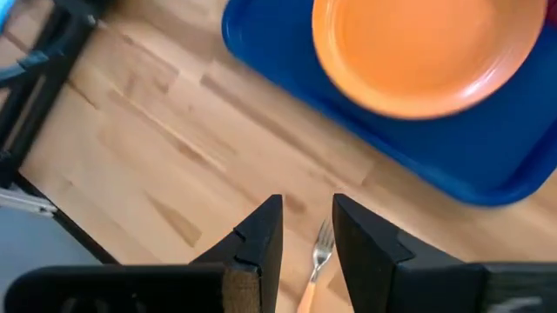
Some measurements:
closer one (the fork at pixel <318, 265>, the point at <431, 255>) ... the point at <431, 255>
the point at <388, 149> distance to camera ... 34.8 cm
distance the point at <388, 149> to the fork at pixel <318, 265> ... 18.3 cm
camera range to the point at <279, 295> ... 40.0 cm
